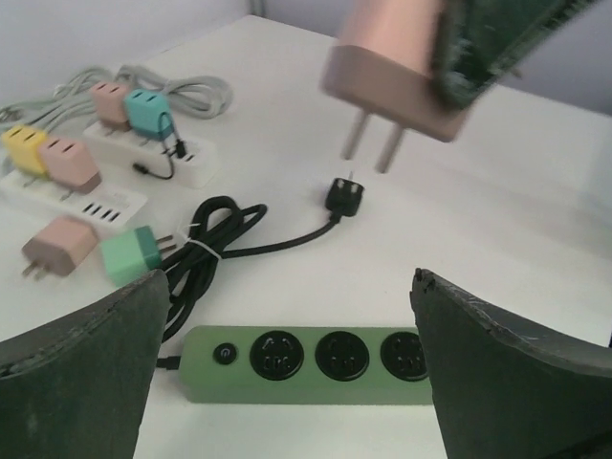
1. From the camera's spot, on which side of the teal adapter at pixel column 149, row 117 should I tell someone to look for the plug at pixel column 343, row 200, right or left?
Right
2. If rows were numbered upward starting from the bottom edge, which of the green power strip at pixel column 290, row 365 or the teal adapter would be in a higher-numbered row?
The teal adapter
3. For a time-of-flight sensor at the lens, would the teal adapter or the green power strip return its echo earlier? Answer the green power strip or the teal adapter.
The green power strip
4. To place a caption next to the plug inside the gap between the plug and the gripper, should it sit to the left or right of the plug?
Left
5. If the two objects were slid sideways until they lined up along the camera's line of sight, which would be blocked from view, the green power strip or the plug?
The plug
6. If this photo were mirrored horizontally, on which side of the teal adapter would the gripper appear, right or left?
Left
